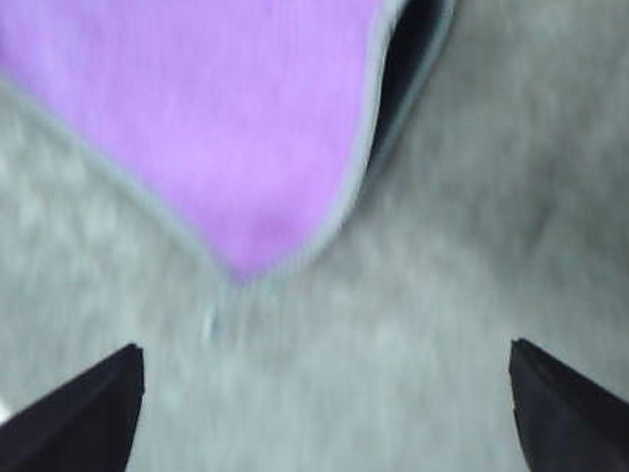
(1) For this image, determine the depth of the spot at 377,182. Report lengths in cm. Roughly is fine. Return JSON.
Solution: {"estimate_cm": 20}
(2) In this image, is the spot at 308,18 over 36 cm away from the camera? Return JSON.
Solution: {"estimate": false}
(3) How far is it from the spot at 308,18 over to the spot at 623,345 in cm? Roughly is fine. Return JSON.
Solution: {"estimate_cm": 12}
